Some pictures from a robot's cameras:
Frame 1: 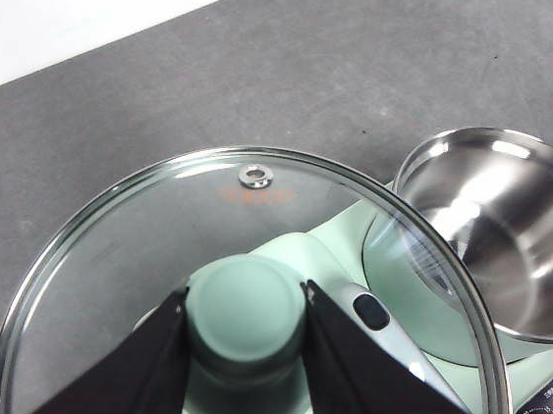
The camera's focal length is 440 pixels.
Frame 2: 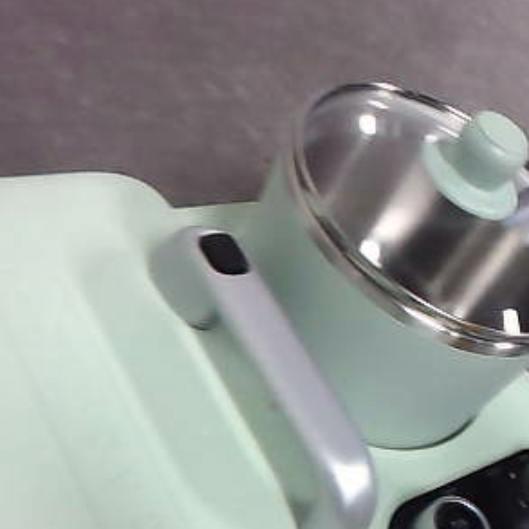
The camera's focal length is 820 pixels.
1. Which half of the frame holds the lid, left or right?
right
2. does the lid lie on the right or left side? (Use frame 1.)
left
